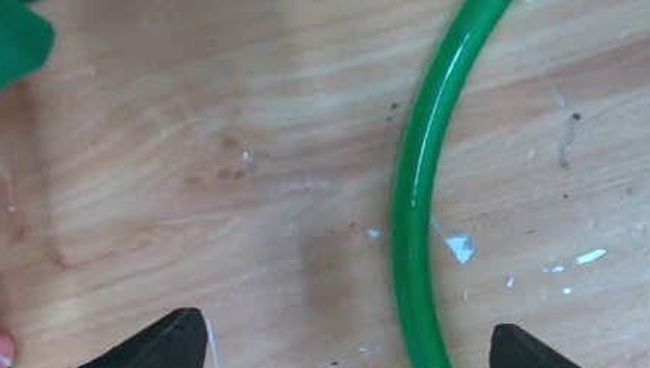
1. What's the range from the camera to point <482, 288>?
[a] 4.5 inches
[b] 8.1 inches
[b]
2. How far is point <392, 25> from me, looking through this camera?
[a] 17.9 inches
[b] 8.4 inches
[b]
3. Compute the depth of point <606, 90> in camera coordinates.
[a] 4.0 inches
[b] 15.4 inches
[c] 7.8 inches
[c]
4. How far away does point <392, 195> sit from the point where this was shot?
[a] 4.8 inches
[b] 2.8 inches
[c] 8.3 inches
[c]
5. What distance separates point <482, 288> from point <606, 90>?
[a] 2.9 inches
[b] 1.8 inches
[a]
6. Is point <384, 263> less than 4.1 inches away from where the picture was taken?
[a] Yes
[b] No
[b]
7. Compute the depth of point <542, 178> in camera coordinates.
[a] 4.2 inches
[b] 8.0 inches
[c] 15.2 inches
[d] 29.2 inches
[b]
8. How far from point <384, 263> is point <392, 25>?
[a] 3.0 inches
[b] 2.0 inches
[a]
